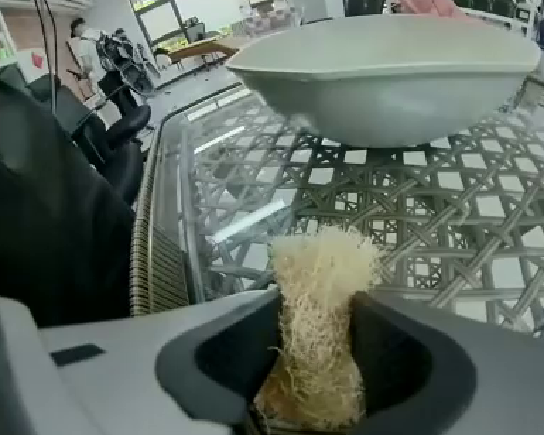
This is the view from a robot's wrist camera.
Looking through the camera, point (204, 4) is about 142 inches away.
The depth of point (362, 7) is 42 inches.
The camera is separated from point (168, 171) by 12 inches.
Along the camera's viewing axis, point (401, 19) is 11 inches out.
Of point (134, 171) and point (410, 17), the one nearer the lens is point (410, 17).
